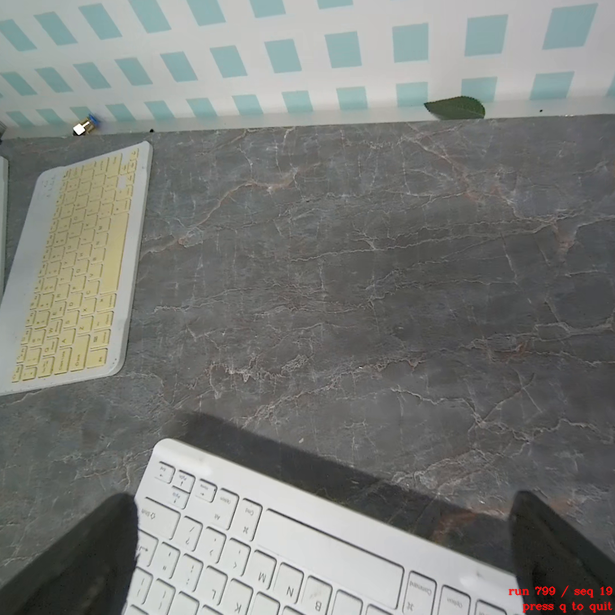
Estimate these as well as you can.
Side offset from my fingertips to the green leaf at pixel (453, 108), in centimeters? right 12.3 cm
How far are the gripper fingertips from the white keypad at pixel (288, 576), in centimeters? 14.3 cm
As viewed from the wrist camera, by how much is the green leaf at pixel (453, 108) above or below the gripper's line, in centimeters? up 8.4 cm
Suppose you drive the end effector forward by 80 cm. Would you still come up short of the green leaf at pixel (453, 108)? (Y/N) N
